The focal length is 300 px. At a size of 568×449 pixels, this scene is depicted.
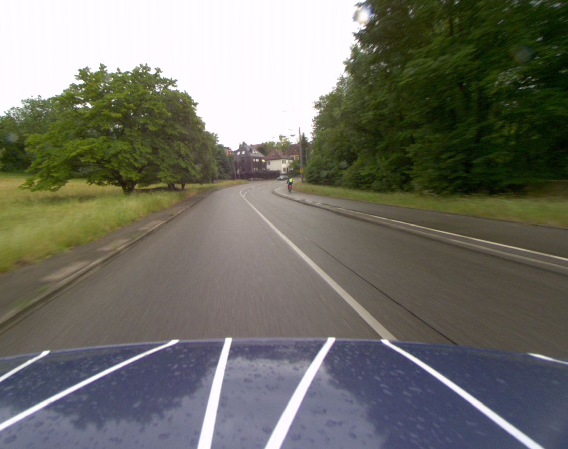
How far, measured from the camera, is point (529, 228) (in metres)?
9.46

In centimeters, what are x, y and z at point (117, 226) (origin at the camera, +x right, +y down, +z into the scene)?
(-572, 11, 962)

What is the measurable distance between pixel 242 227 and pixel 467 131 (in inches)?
436

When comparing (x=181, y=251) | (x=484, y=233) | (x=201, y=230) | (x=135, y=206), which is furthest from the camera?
(x=135, y=206)

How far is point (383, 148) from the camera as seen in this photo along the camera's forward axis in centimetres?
2458

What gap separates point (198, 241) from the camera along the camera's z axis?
8699 mm

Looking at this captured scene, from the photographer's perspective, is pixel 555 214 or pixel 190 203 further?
pixel 190 203

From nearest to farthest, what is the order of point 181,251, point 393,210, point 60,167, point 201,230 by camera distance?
1. point 181,251
2. point 201,230
3. point 393,210
4. point 60,167

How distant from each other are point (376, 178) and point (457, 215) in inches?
669

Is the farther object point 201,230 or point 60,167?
point 60,167

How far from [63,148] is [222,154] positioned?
56765 mm

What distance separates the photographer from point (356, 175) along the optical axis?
1172 inches

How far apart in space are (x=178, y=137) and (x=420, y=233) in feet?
75.4

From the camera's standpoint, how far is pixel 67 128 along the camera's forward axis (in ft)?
72.6

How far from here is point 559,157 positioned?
16.1 m

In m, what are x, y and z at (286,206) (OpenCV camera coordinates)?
(-0.01, -1.18, 19.91)

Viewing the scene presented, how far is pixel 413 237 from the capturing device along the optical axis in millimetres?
9386

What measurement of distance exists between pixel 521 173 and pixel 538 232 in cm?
830

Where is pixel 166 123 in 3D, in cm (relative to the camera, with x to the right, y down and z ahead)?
(-962, -808, 2265)

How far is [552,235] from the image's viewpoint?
28.5ft

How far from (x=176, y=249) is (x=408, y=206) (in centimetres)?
1168

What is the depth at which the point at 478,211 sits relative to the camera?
11769 millimetres
